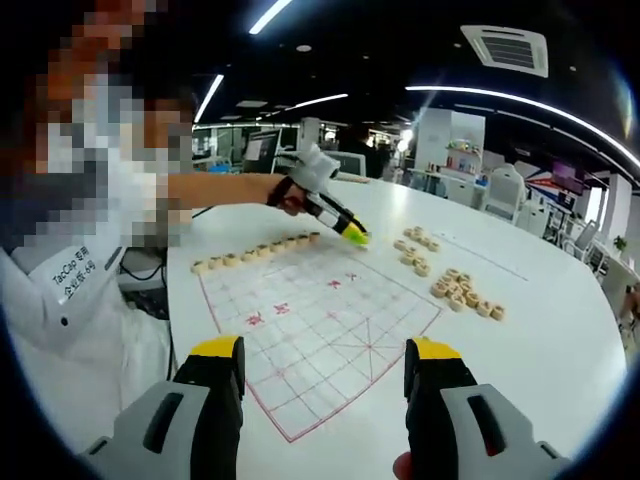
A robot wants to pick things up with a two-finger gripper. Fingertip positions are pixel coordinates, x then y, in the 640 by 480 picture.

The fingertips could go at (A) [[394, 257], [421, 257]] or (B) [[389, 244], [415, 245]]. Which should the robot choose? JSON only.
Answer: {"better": "A", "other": "off_balance"}

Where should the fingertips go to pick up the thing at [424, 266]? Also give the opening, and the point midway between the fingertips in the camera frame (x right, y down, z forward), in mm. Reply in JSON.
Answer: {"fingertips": [[390, 259], [427, 258]], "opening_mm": 83, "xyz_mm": [161, 34, 374]}

